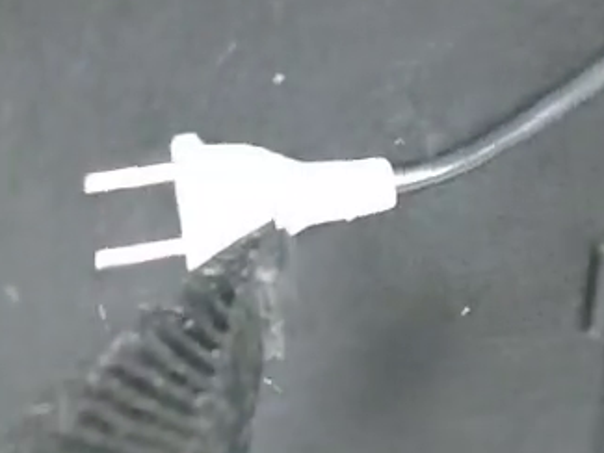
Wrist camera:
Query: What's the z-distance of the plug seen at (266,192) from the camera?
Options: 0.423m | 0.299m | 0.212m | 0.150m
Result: 0.150m
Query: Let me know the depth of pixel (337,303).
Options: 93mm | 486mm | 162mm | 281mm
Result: 162mm
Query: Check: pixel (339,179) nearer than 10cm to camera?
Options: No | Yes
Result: No
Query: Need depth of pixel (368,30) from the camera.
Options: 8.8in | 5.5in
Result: 5.5in
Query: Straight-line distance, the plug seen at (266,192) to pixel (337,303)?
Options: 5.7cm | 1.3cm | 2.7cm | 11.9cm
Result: 2.7cm
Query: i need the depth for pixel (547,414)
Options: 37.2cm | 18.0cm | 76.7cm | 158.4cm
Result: 18.0cm
